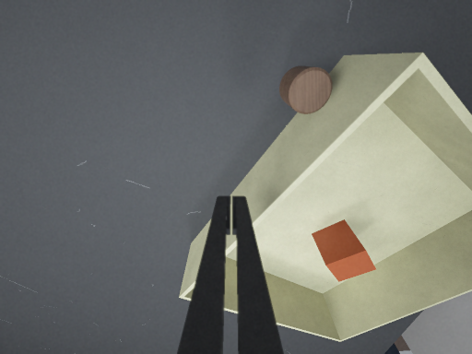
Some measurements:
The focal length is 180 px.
(1) How much lateral travel brings the tool tip in line with the bin @ <368, 190>?
a: right: 135 mm
b: left: 135 mm
Solution: a: right: 135 mm
(2) How big is the gap between the gripper tips and the point at <38, 155>?
a: 179 mm
b: 391 mm
Solution: a: 179 mm
(3) Relative to the hand, does the point at <367, 222> fall on the left or right?
a: right
b: left
Solution: a: right
